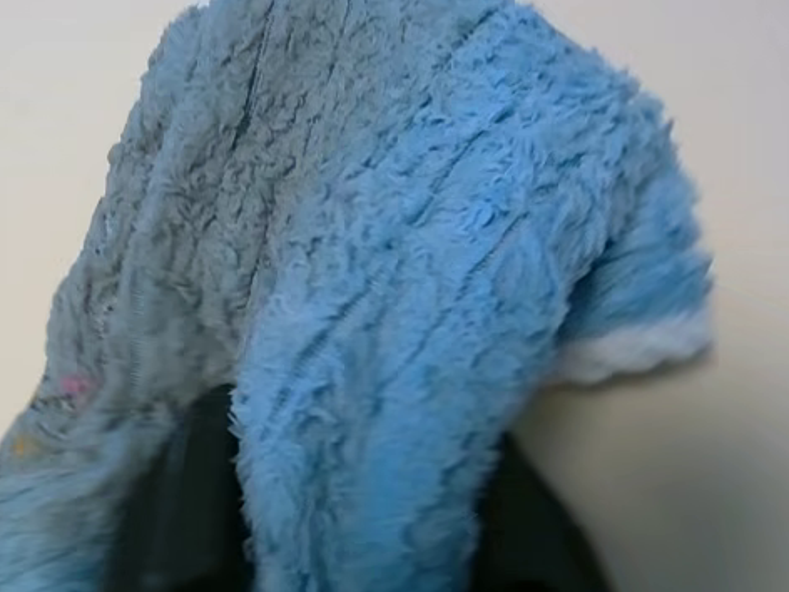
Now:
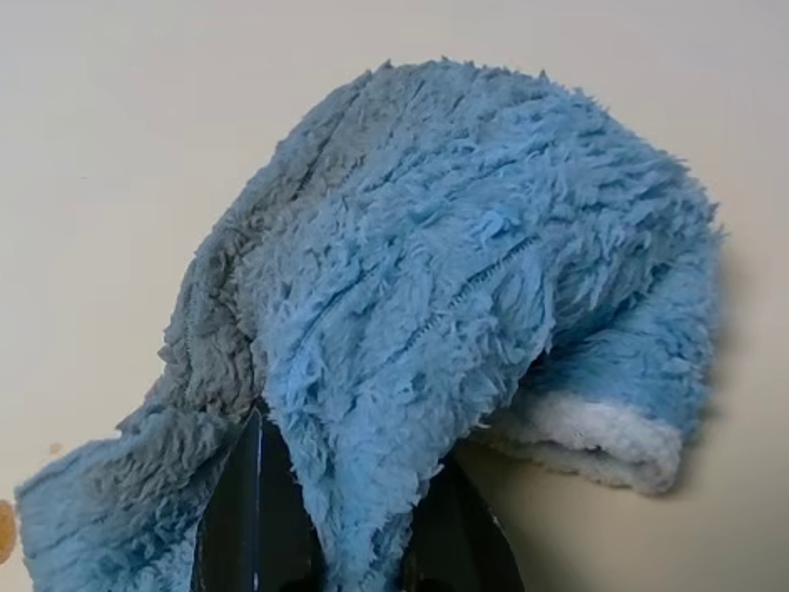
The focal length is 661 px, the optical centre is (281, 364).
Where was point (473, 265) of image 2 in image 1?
moved
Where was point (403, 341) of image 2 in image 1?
moved
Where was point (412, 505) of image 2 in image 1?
on the gripper
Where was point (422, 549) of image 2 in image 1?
on the gripper
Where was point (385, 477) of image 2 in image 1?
moved
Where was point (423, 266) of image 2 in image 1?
moved
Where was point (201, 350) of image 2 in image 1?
moved
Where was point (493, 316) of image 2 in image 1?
moved
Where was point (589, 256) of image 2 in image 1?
moved
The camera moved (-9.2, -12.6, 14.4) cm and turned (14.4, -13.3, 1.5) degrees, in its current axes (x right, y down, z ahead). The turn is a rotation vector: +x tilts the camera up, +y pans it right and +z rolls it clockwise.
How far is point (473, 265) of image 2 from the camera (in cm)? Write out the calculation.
Same point in image 1: it moved, so can't triangulate
Estimated depth ≈ 9.0 cm
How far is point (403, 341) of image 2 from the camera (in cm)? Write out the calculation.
Same point in image 1: it moved, so can't triangulate
Estimated depth ≈ 8.9 cm
